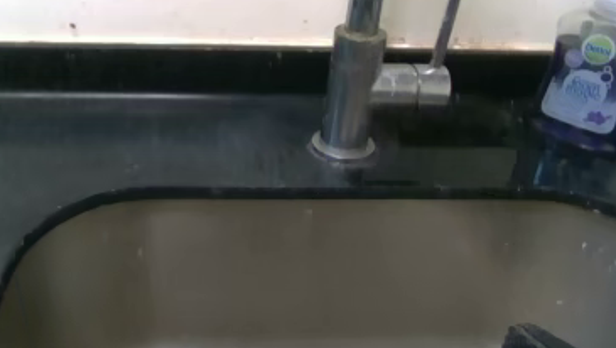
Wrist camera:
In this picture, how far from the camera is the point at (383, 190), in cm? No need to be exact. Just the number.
41
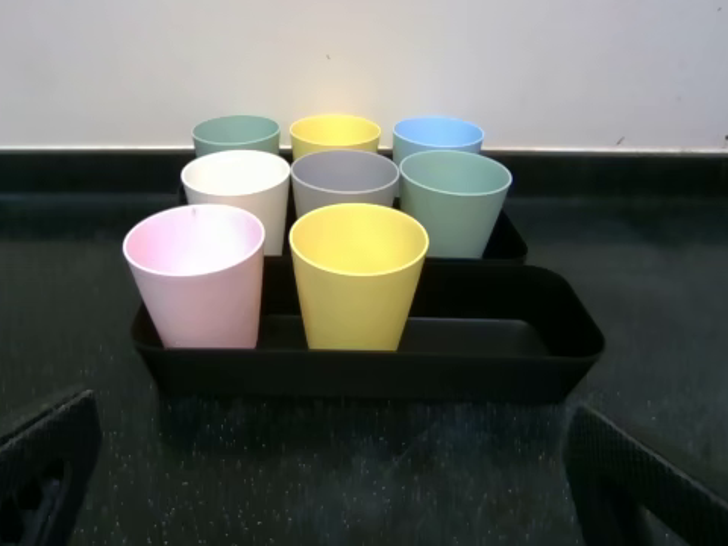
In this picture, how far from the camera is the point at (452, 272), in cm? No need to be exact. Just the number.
33
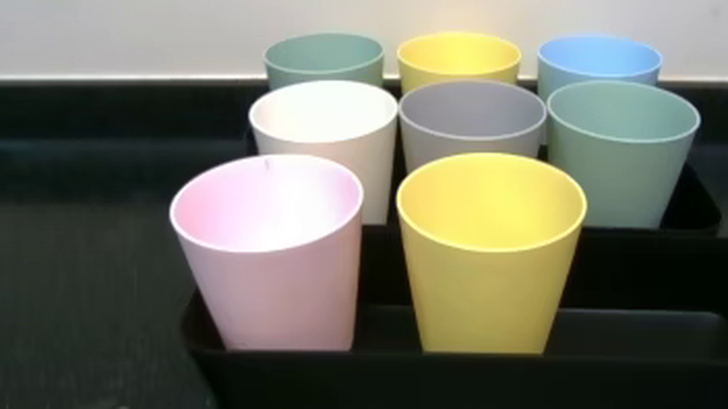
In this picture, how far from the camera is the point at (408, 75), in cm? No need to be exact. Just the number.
43
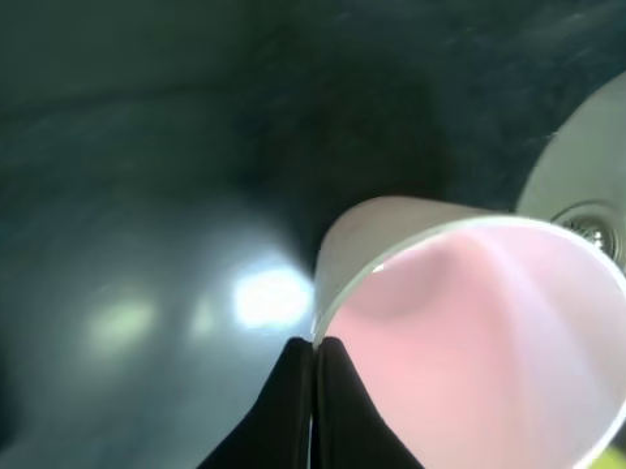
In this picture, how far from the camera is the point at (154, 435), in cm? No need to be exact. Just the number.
18
